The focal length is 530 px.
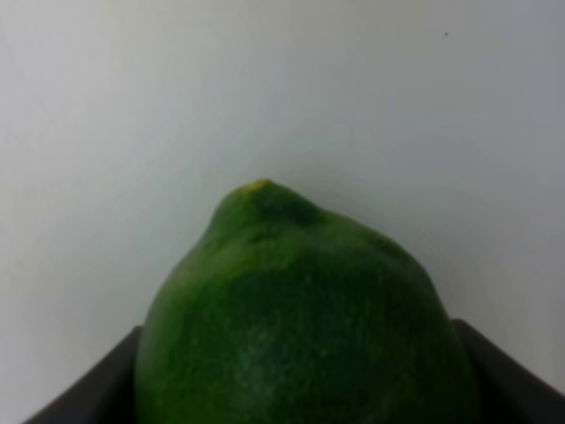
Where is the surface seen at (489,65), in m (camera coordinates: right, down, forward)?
(0.052, -0.038, 0.135)

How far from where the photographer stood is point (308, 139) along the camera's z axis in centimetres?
13.0

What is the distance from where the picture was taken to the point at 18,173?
125 mm

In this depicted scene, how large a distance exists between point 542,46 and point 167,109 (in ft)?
0.313

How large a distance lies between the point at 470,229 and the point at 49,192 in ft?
0.355

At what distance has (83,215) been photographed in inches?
5.05

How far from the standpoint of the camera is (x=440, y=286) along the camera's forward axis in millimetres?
148

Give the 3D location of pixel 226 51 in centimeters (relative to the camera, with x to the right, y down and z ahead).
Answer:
(-1.3, -3.8, 12.3)

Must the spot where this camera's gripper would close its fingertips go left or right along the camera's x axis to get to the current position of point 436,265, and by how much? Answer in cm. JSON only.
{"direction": "right", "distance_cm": 3.8}

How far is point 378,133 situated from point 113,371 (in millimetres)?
82

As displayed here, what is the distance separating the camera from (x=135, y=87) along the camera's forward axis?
121 mm

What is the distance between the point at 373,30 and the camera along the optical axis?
0.417ft

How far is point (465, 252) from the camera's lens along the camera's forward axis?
147mm

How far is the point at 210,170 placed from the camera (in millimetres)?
128

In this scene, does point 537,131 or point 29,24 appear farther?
point 537,131

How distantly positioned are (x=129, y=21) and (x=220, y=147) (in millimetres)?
34

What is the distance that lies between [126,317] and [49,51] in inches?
2.55

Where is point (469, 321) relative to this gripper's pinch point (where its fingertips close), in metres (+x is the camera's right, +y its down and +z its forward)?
(0.049, -0.001, 0.033)

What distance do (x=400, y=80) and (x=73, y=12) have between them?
0.077 metres

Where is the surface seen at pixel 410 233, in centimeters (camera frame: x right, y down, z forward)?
(3.4, 0.5, 14.2)

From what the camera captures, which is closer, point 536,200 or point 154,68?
point 154,68

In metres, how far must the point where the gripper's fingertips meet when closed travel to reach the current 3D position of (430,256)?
0.048

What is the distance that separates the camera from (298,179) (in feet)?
0.435
